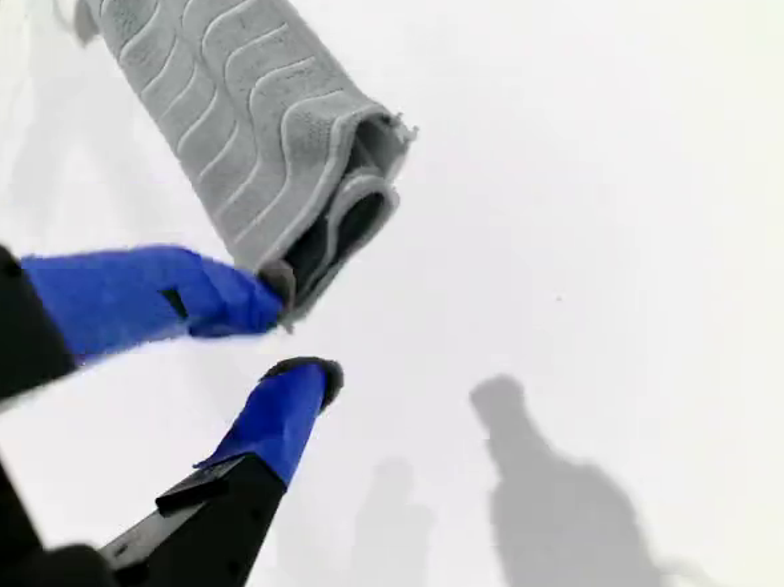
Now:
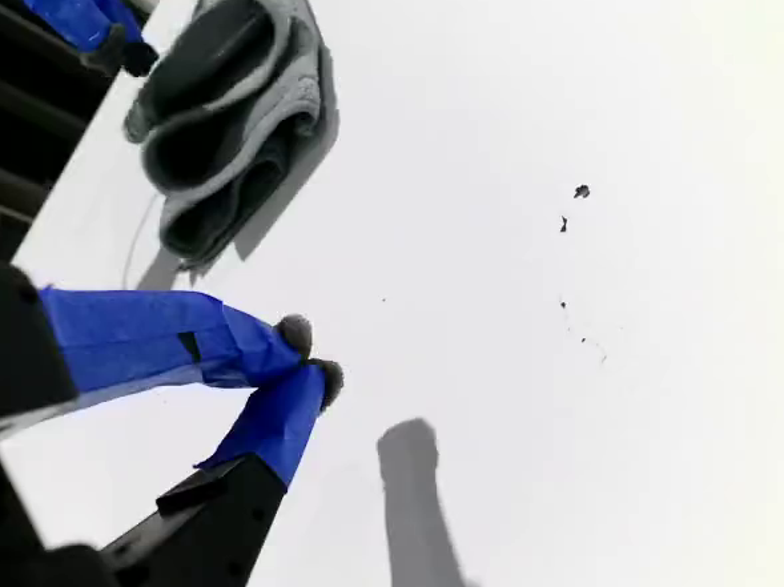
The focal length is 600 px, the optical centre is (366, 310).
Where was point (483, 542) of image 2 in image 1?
[736, 503]
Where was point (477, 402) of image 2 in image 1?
[693, 382]
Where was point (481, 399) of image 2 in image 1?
[697, 380]
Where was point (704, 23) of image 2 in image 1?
out of view
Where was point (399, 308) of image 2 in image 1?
[561, 294]
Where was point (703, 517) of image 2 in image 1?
out of view
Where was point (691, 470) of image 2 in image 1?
out of view
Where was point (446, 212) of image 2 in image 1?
[591, 192]
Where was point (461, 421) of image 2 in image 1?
[678, 401]
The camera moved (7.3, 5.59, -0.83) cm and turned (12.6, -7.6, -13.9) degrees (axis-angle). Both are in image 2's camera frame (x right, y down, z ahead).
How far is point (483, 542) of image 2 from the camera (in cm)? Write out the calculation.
In image 1: (736, 503)
Lens distortion: small
Without the rotation = (736, 503) rotated by (-12.6, 7.6, 13.9) degrees = (824, 811)
Shift in x = 824 - 483 = 341 px
Pixels from centre = 824 - 366 = 458 px
Depth = (focal length * move right - pixels from centre * move ahead) / shift = (600 * 7.3 - 458 * (-0.83)) / 341 = (4380 - (-380.14)) / 341 = 4760.14 / 341 = 14.0 cm
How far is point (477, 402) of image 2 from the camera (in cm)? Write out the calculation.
In image 1: (693, 382)
Lens distortion: small
Without the rotation = (693, 382) rotated by (-12.6, 7.6, 13.9) degrees = (784, 636)
Shift in x = 784 - 477 = 307 px
Pixels from centre = 784 - 366 = 418 px
Depth = (focal length * move right - pixels from centre * move ahead) / shift = (600 * 7.3 - 418 * (-0.83)) / 307 = (4380 - (-346.94)) / 307 = 4726.94 / 307 = 15.4 cm
